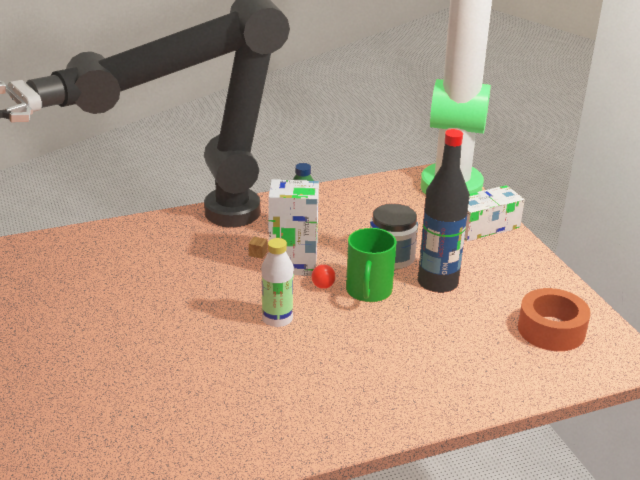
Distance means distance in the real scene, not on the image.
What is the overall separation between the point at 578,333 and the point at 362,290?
1.226ft

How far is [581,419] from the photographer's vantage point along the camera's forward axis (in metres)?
2.479

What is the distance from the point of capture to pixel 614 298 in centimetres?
225.0

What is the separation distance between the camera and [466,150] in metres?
1.953

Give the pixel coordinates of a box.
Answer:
(493, 212)

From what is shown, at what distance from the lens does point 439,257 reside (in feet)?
5.509

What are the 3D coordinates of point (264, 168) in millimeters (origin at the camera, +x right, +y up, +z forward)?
(-225, 290, 3856)

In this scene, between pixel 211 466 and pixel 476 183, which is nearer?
pixel 211 466

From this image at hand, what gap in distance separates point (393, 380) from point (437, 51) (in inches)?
146.00

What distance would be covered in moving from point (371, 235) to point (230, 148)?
1.090 feet

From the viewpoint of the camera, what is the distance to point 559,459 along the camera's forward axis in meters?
2.527

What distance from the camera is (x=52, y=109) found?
12.656ft

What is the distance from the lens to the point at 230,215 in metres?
1.871

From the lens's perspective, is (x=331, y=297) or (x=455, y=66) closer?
(x=331, y=297)

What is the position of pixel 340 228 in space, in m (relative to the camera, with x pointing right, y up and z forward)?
(0.041, 0.023, 1.898)

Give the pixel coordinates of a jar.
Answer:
(399, 229)

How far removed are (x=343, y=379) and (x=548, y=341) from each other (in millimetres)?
352

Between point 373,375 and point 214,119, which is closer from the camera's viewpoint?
point 373,375

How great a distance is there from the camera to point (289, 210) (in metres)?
1.680
